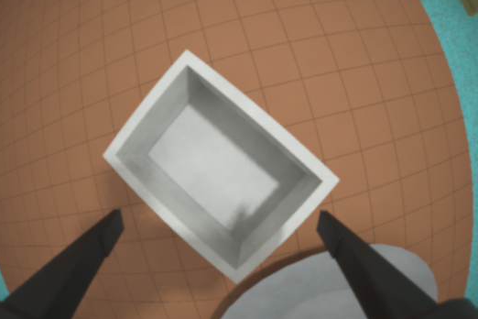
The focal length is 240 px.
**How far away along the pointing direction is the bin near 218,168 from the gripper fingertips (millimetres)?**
99 mm

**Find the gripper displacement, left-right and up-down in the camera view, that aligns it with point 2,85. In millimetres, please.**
345 mm left / 83 mm up

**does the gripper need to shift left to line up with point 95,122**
yep

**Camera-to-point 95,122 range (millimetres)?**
227 mm

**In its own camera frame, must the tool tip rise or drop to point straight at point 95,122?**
up

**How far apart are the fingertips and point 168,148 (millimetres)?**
120 mm

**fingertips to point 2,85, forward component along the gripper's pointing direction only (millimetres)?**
186 mm

